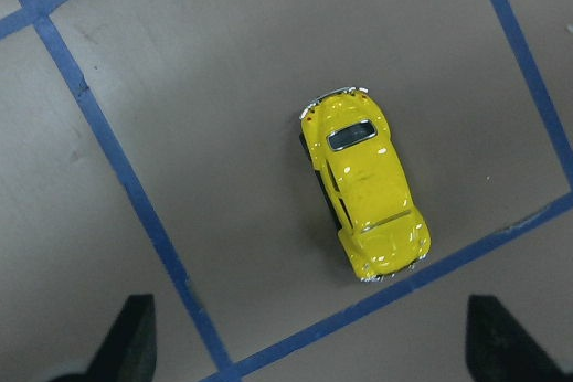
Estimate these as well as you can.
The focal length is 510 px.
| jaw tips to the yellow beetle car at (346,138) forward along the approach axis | 0.109 metres |
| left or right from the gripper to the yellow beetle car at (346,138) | Right |
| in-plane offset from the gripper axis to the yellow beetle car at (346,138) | Right 0.029 metres, up 0.039 metres |
